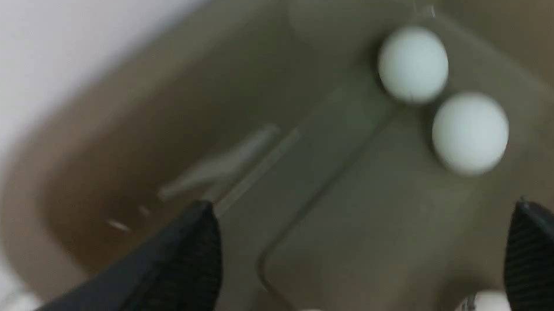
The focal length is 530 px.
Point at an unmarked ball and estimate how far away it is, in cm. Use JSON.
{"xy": [412, 60], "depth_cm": 29.2}
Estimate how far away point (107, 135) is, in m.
0.173
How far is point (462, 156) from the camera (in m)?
0.274
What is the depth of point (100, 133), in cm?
17.1
